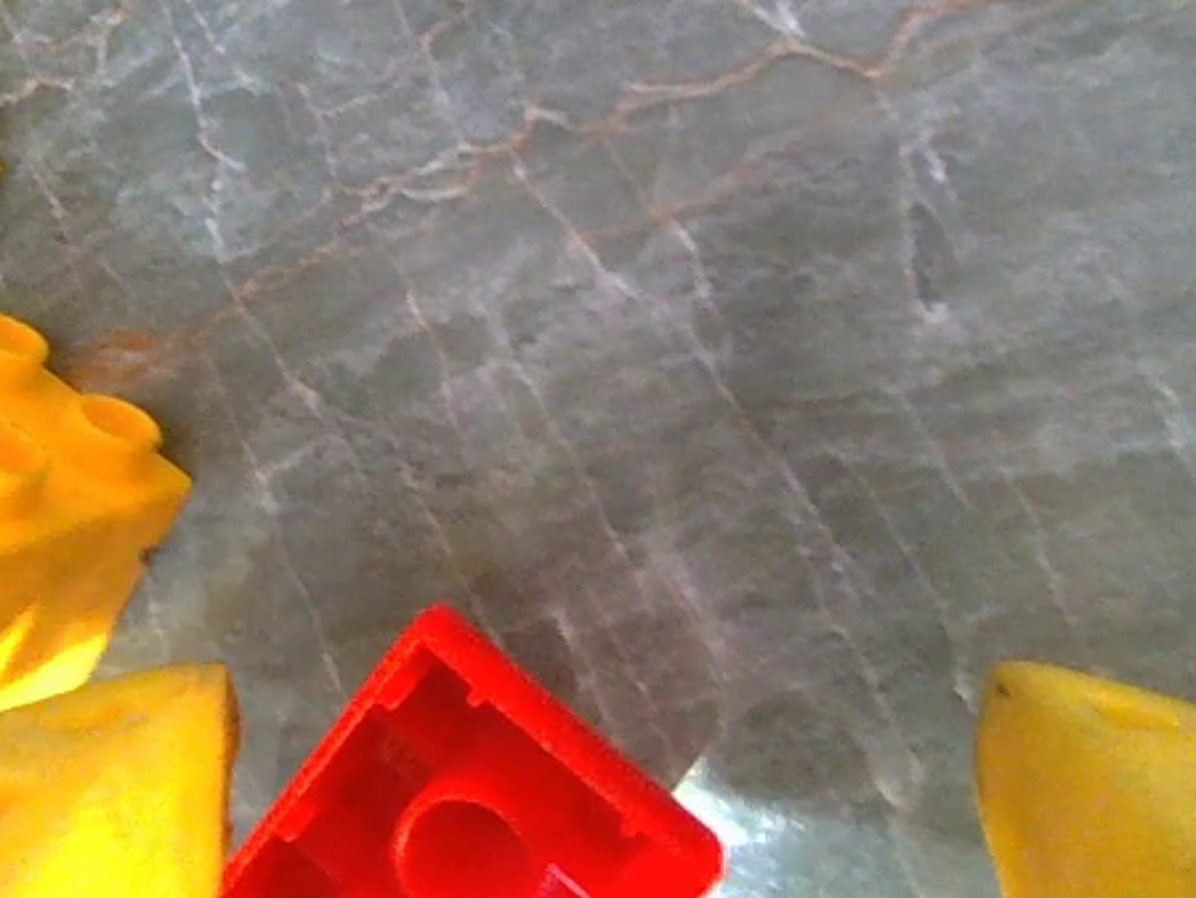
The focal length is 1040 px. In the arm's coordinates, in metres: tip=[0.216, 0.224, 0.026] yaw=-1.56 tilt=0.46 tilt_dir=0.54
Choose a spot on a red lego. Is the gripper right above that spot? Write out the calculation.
Red lego: pixel (463, 830)
Going straight down, the gripper lands at: (638, 663)
Offset right in the image ≈ -0.012 m
Offset up in the image ≈ -0.009 m
Image right, in the arm's axes = (cos(yaw), sin(yaw)) = (cos(-1.56), sin(-1.56)) = (0.011, -1.000)
Image up, in the arm's axes = (-sin(yaw), cos(yaw)) = (1.000, 0.011)
Move = offset right * image right + offset up * image up = -0.012 * (0.011, -1.000) + (-0.009) * (1.000, 0.011) = (-0.009, 0.012) m
Target = tip + move = (0.216, 0.224) + (-0.009, 0.012) = (0.207, 0.236) m
Length of the move = sqrt((-0.009)^2 + 0.012^2) = 0.015 m
Lined up (within 0.02 m)? 0.015 < 0.02, so yes
